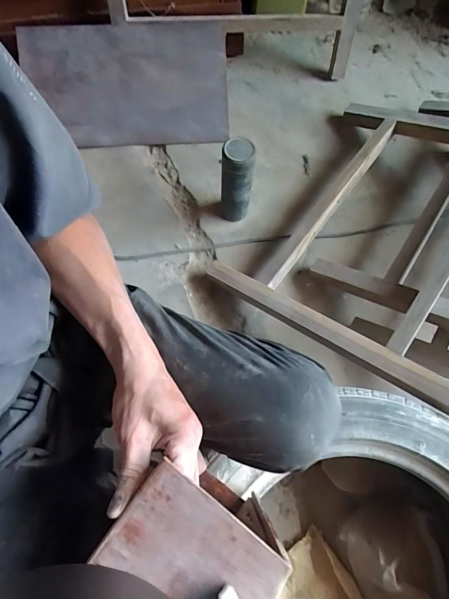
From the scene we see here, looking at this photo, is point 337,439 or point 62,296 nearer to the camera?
point 62,296

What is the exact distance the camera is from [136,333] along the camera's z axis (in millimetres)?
336

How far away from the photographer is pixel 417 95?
3.617 feet

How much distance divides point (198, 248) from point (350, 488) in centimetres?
61.5

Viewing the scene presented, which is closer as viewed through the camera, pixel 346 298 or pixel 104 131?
pixel 346 298

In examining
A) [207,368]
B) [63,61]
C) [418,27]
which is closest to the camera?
[207,368]

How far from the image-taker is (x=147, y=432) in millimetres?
297

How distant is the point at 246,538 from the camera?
260mm

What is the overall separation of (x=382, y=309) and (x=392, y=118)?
52.1cm

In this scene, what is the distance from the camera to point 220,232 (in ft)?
2.887

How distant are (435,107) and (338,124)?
30.1cm

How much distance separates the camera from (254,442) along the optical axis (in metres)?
0.321

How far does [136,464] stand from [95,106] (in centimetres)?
96.7

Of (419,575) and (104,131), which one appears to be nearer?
(419,575)

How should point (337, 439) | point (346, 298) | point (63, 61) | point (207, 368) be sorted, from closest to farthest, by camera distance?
point (207, 368)
point (337, 439)
point (346, 298)
point (63, 61)

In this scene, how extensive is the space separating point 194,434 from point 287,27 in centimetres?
117.7

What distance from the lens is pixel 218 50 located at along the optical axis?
3.167 ft

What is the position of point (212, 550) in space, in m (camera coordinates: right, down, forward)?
(-0.009, 0.182, 0.257)

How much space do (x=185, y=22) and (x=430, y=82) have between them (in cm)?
79.9

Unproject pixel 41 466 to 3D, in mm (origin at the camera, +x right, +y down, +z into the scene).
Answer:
(-187, 170, 360)

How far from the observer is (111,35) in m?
0.912

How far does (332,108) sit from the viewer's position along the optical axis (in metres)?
1.056

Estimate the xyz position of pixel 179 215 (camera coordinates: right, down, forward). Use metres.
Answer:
(-0.116, -0.216, 0.908)
